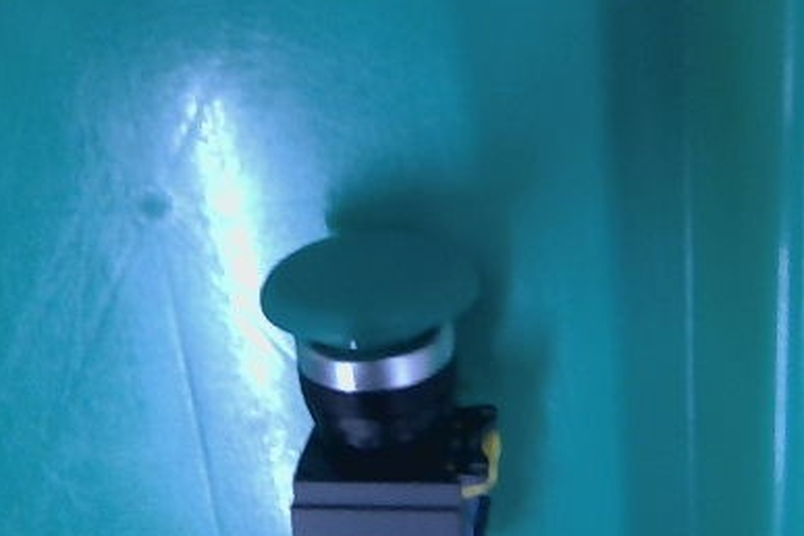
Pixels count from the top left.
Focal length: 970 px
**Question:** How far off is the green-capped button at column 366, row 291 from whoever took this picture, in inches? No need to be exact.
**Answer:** 7

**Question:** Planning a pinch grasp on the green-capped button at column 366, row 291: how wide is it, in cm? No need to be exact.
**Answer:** 4

